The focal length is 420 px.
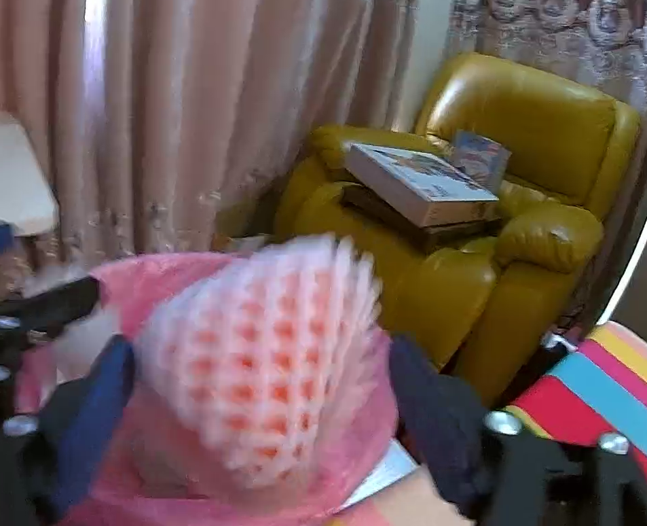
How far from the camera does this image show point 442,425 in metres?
0.089

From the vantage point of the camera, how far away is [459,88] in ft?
4.793

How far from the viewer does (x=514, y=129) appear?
131.3 cm

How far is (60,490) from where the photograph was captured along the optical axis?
0.061 metres

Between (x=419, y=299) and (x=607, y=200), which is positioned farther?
(x=607, y=200)

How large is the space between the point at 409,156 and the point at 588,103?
2.374 feet

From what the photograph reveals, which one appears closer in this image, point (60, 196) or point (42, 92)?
point (42, 92)

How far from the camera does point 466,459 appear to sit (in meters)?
0.077

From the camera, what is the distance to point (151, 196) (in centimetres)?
97.7

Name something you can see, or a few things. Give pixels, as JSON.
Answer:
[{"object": "foam fruit net", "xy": [265, 365]}]

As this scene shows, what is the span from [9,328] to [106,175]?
0.886m

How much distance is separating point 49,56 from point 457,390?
95.1cm

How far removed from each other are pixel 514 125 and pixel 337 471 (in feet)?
4.714

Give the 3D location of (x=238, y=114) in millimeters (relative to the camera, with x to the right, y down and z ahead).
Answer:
(-241, -433, 1151)

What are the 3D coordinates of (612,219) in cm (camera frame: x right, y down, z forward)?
(113.4, -14.2, 133.7)

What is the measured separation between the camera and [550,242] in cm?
82.4

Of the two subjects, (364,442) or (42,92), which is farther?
(42,92)

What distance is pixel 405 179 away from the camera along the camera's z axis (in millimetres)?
971
